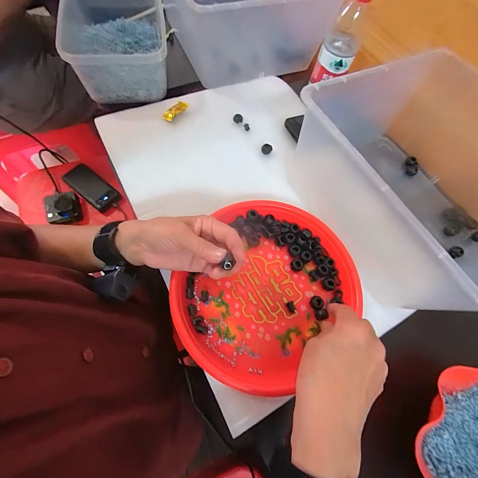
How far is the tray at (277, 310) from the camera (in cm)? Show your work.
Opposite edges: (323, 222), (198, 365)
True span ≈ 25.3 cm
Span in pixels = √((323 − 198)² + (365 − 222)²) = 190 px
Focal length ≈ 250 px
Depth = focal length × true span ÷ span in pixels = 250 × 25.3 ÷ 190 = 33.3 cm
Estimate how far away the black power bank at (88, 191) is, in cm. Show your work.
Opposite edges: (70, 170), (114, 206)
True span ≈ 15.5 cm
Span in pixels = √((114 − 70)² + (206 − 170)²) = 57 px
Depth = focal length × true span ÷ span in pixels = 250 × 15.5 ÷ 57 = 68.0 cm
